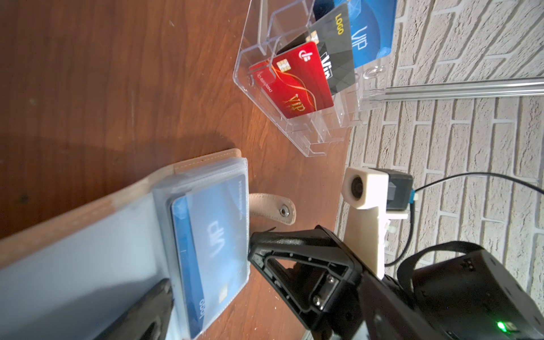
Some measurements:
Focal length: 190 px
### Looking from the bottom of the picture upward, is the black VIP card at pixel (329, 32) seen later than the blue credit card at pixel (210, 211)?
yes

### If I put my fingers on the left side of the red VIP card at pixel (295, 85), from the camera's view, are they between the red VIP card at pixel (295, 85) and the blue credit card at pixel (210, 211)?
yes

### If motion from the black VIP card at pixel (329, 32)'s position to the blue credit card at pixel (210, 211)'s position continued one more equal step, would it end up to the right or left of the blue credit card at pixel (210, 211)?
left

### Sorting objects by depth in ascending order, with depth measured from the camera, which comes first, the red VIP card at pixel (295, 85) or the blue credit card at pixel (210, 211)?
the blue credit card

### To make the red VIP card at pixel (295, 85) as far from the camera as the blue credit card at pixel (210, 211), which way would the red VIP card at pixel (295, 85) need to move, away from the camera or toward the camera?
toward the camera

